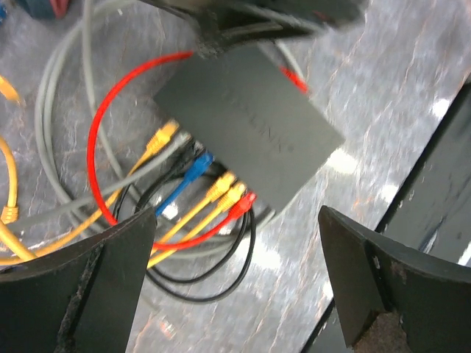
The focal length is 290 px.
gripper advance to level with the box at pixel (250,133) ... 124 mm.
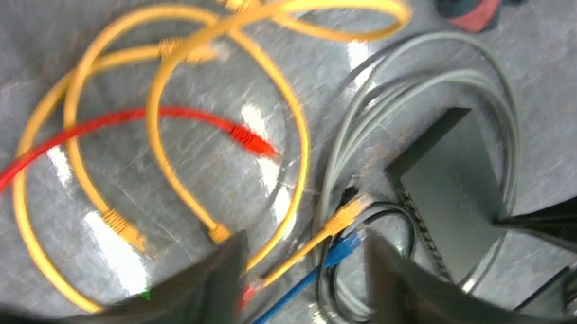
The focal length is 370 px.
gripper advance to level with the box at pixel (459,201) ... 142 mm.
